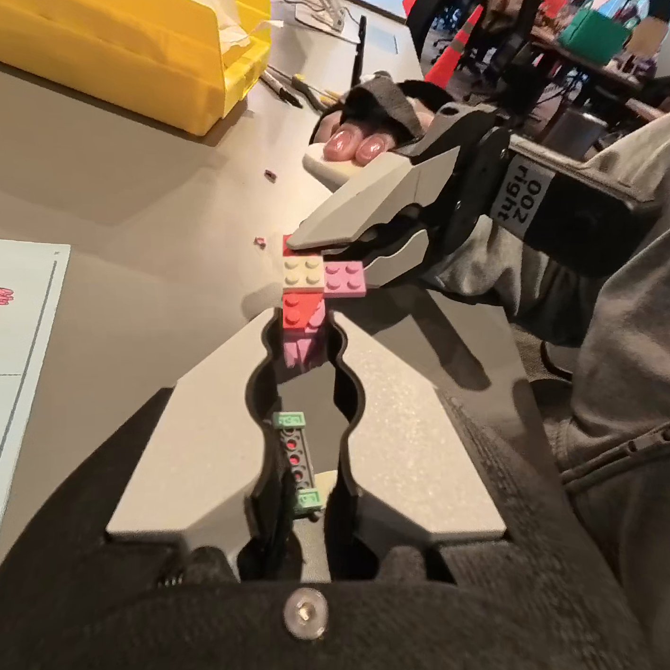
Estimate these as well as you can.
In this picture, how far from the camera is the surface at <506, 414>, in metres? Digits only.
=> 0.266
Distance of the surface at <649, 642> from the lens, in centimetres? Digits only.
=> 17.7
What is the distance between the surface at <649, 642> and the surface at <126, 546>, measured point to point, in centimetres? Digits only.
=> 23.9
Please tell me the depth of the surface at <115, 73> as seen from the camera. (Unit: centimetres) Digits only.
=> 34.1
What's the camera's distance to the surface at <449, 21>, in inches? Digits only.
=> 189.4
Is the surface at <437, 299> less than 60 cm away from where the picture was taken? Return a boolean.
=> true
